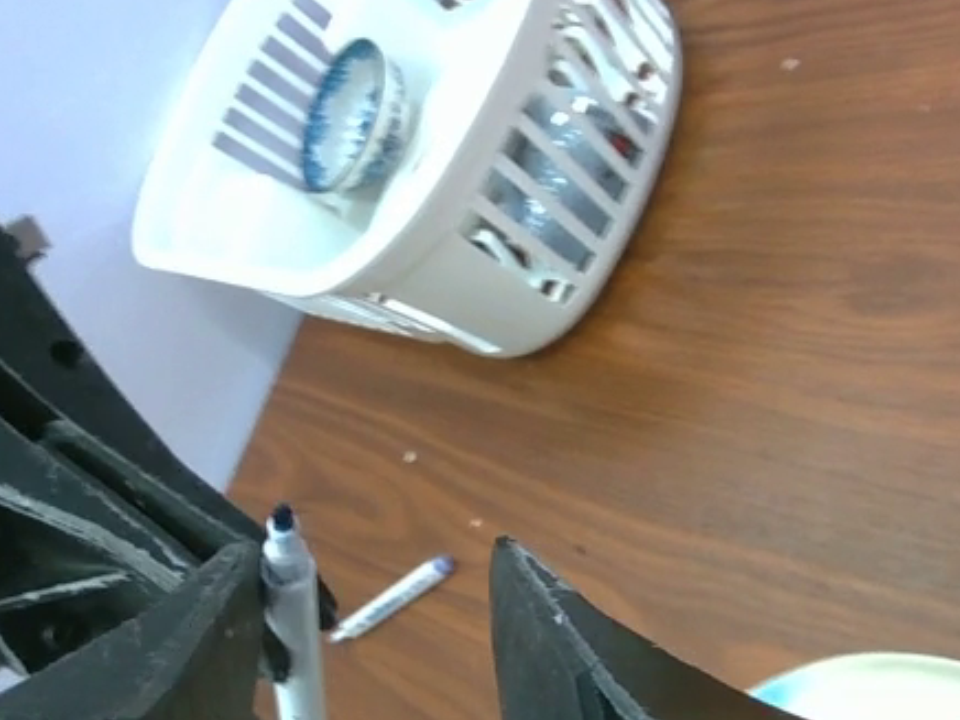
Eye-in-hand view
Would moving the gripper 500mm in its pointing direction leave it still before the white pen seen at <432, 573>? No.
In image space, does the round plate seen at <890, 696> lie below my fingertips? Yes.
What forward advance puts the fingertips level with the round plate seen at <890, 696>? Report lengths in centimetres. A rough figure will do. 6
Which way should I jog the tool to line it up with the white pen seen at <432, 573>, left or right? right
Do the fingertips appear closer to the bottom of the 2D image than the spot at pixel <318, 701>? No.
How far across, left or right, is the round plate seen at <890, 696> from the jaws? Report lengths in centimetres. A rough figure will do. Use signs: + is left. -19
